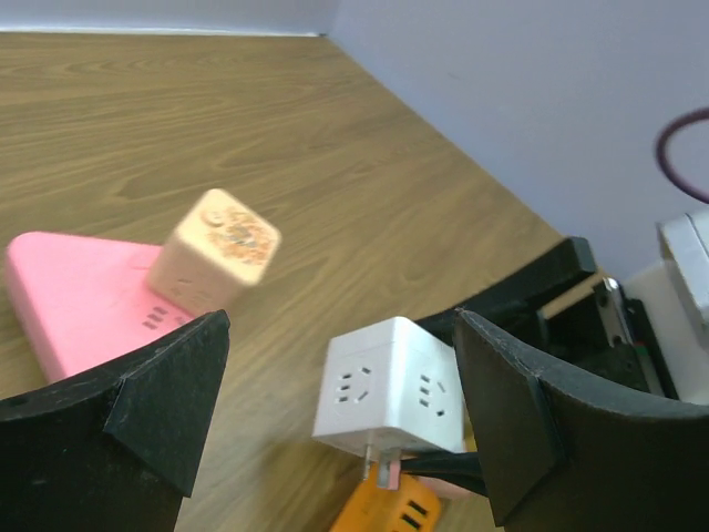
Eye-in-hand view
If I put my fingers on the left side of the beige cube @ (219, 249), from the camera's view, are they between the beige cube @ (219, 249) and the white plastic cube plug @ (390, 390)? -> no
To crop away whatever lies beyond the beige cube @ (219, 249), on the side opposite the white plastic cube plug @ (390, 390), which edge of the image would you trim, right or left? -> left
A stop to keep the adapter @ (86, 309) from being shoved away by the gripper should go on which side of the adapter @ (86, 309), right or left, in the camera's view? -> left
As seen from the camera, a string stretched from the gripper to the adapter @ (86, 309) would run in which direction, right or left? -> left
